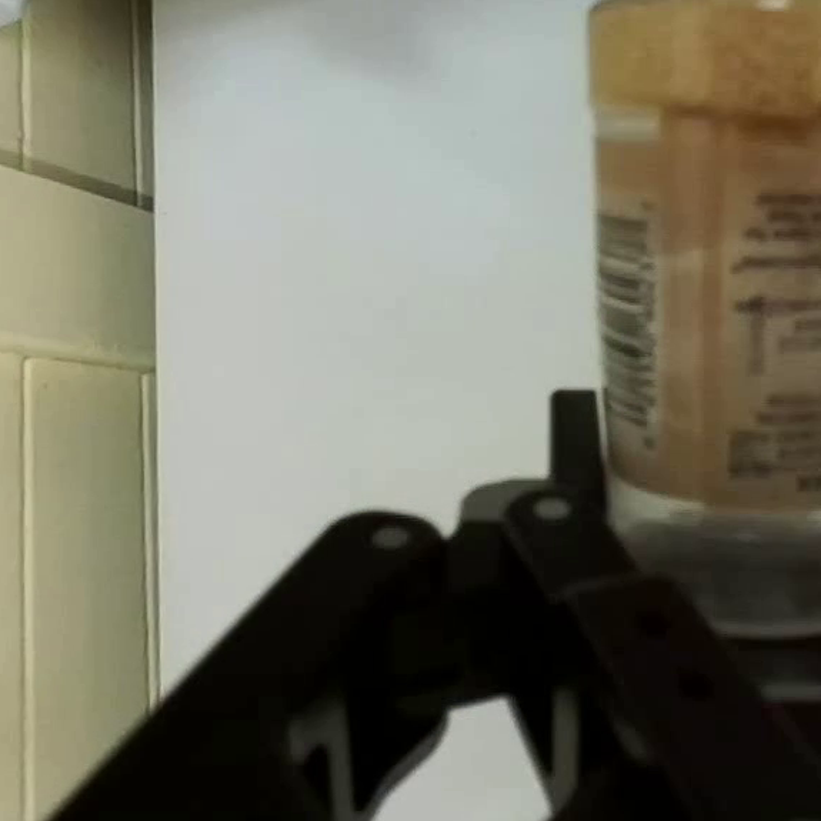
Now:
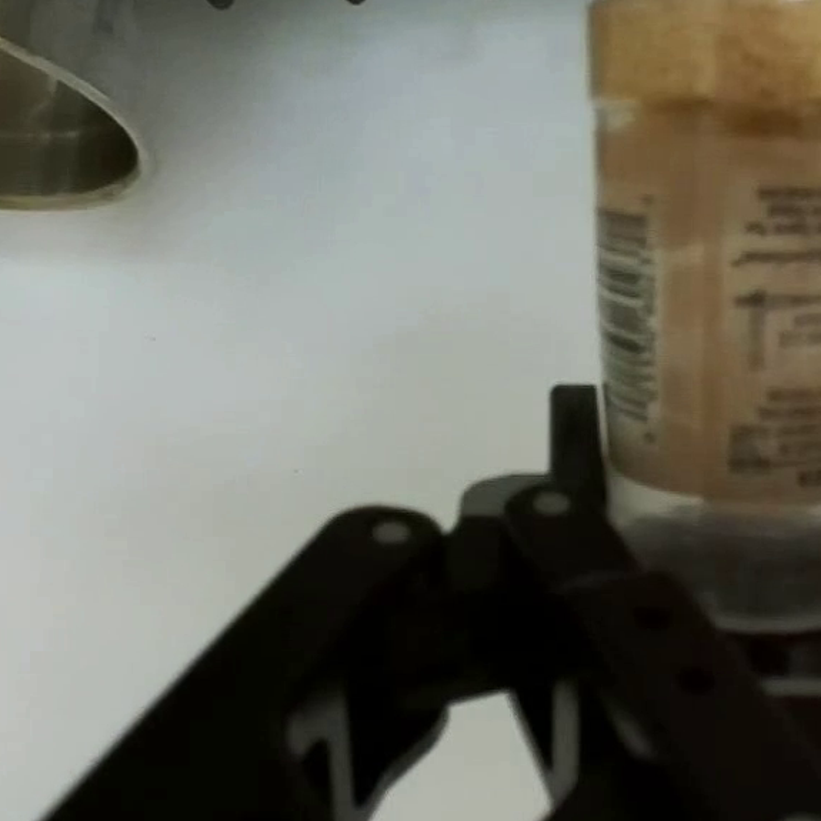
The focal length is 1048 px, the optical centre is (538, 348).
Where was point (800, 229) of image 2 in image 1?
moved
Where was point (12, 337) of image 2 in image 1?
[214, 97]
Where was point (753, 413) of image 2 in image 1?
moved
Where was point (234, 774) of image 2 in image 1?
on the gripper
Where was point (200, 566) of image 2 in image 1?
[404, 242]
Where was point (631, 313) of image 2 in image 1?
moved
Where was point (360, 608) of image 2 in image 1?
on the gripper
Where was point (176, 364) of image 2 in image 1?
[352, 75]
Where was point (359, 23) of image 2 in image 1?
out of view
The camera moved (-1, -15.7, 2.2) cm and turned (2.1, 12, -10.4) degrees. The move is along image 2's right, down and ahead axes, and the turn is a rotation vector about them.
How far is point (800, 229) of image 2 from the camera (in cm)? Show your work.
Same point in image 1: it moved, so can't triangulate
Depth ≈ 12.0 cm
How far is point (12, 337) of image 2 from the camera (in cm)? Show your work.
Same point in image 1: (214, 97)
Lens distortion: small
Corrected for the turn = (214, 97) rotated by (-2.1, -12, 10.4) degrees = (12, 38)
Disparity in y = 38 - 337 = -299 px
Pixels from centre = 38 - 348 = -310 px
Depth = (focal length · move down - pixels from centre · move ahead) / disparity = (1048 · (-15.7) - (-310) · 2.2) / (-299) = (-16453.6 - (-682)) / (-299) = -15771.6 / (-299) = 52.7 cm
